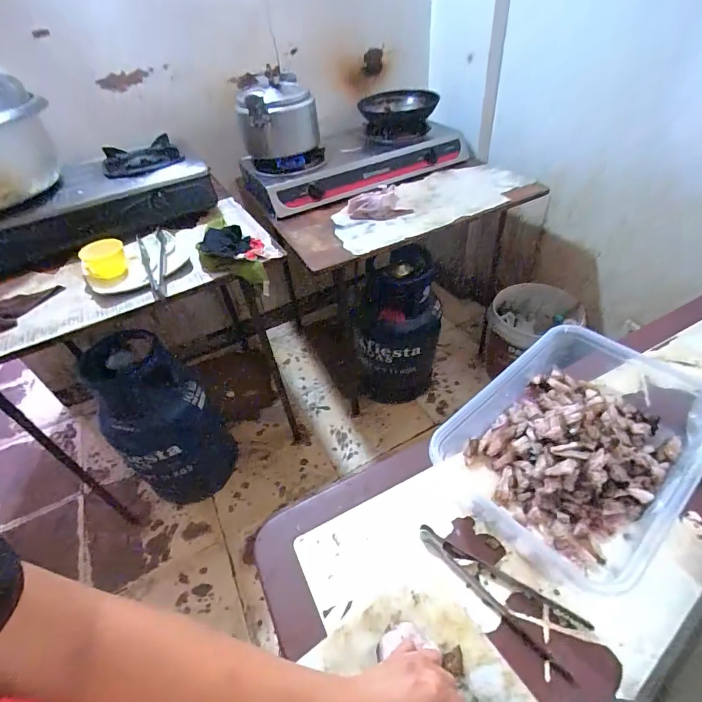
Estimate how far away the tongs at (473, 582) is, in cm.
47.1
